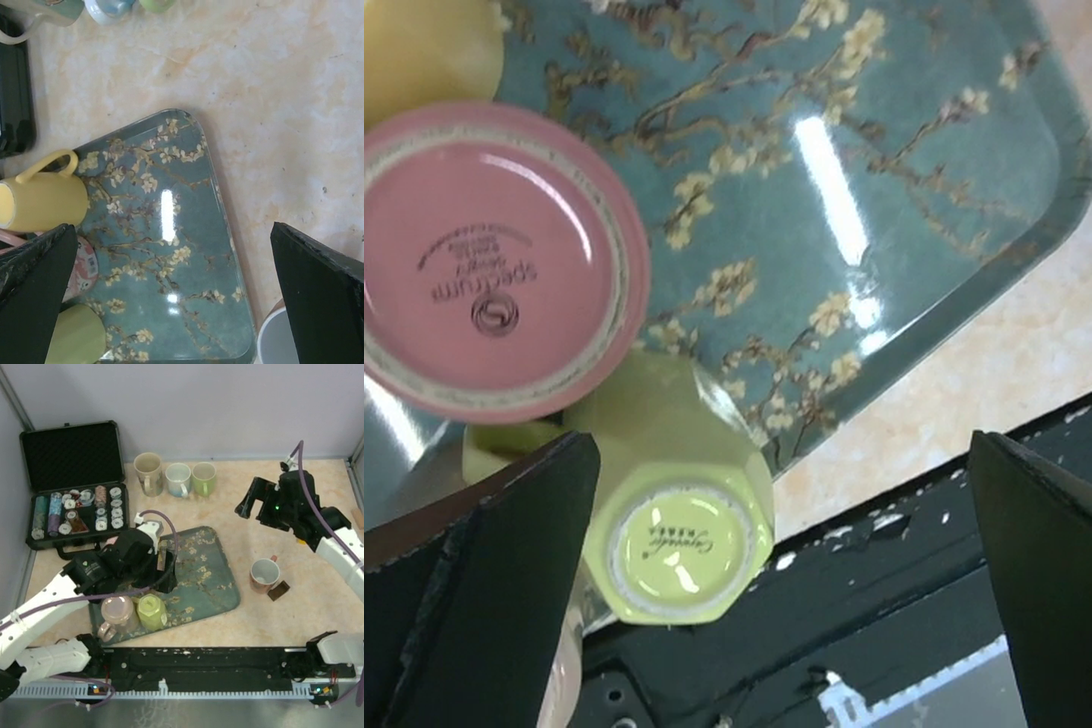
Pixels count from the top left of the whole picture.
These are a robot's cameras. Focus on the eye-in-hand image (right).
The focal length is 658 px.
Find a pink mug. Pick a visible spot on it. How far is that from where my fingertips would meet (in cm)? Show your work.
Where the fingertips would meet: at (781, 449), depth ≈ 14.9 cm
Pink mug: at (484, 266), depth ≈ 17.3 cm
Forward = object depth - fingertip depth = 17.3 - 14.9 = 2.4 cm
Right of the fingertips ≈ -7.9 cm
Down from the fingertips ≈ -4.5 cm
Distance = √(forward² + right² + down²) = √(2.4² + (-7.9)² + (-4.5)²) = 9.4 cm
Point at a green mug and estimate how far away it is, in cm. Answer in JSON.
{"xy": [674, 524], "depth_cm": 20.6}
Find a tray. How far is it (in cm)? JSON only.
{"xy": [916, 197], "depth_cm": 32.3}
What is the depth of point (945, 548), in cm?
37.7
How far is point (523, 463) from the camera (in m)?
0.119
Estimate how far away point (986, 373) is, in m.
0.362
